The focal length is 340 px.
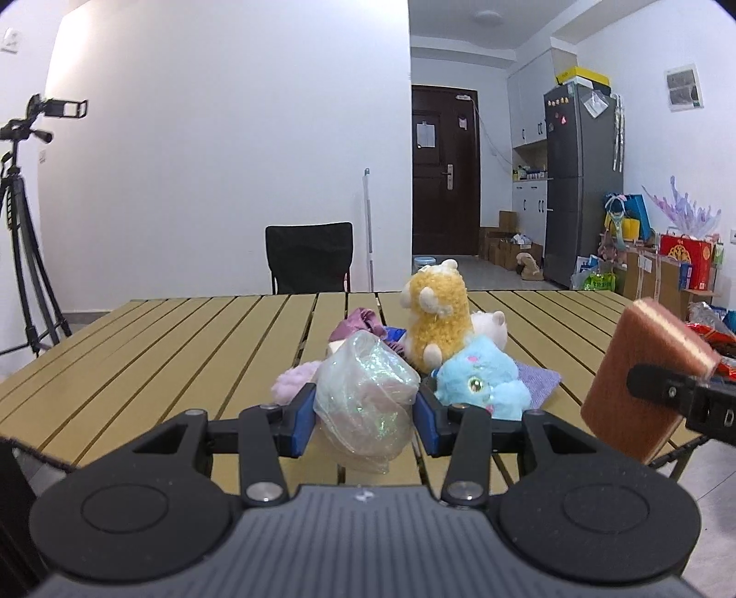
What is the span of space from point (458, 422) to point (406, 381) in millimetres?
36

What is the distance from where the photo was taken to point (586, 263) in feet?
7.449

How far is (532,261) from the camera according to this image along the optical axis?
297.2 cm

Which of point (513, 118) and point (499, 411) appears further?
point (513, 118)

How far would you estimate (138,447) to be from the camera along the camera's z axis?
0.070 m

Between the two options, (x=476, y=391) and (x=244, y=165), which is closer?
(x=476, y=391)

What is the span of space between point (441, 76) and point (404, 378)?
453.1cm

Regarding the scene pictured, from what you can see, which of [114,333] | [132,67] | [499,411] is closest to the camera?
[499,411]

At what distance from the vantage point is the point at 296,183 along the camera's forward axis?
1.721 metres

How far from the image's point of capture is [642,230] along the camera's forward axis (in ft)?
6.284

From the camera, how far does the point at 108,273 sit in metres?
1.801

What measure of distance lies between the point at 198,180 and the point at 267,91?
2.068ft

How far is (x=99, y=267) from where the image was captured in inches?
70.37

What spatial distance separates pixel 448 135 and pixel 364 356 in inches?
168.58

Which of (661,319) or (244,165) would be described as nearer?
(661,319)

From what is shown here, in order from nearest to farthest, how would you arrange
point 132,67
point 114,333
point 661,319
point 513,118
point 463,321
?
point 661,319 < point 463,321 < point 114,333 < point 132,67 < point 513,118

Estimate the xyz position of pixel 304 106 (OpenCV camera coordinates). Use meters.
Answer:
(-0.338, -1.078, 1.600)

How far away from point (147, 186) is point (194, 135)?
0.424 m

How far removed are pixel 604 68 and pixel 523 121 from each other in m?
1.360

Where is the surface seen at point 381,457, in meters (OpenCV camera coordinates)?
(0.006, 0.061, 0.132)

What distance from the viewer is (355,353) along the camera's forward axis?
5.55 inches

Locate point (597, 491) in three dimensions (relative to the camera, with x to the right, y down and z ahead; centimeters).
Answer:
(4.6, 3.7, 5.0)

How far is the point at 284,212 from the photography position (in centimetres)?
176.5
